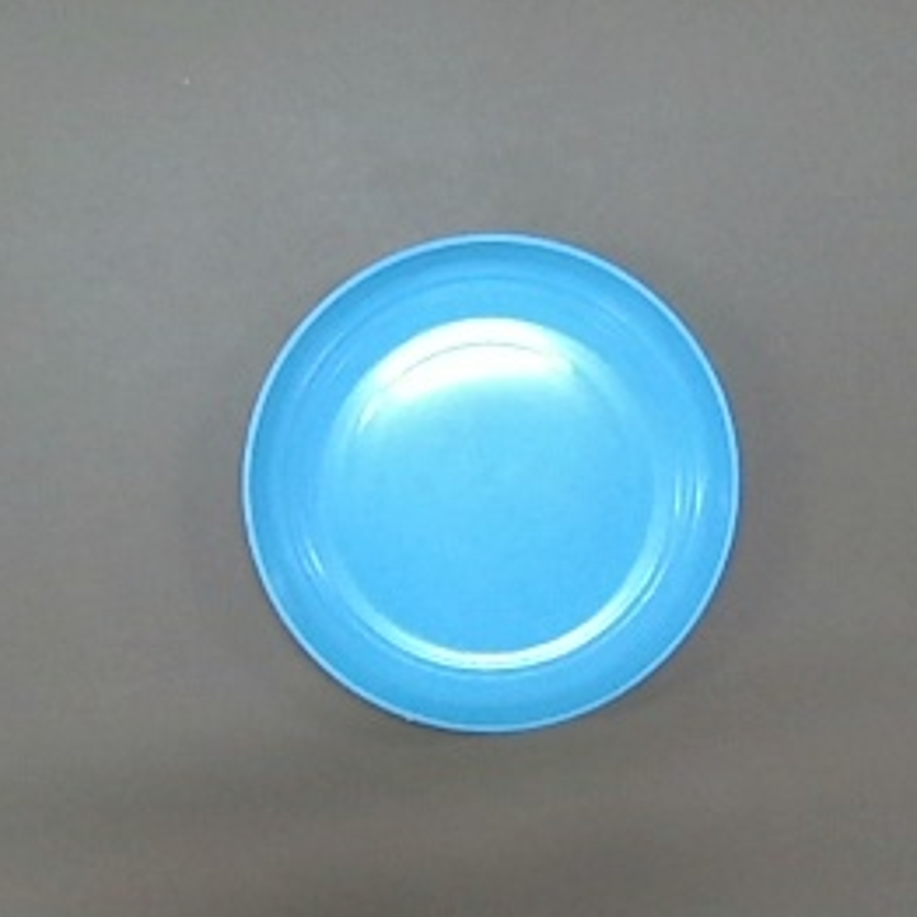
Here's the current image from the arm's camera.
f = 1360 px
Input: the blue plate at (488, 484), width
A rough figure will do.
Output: Roughly 20 cm.
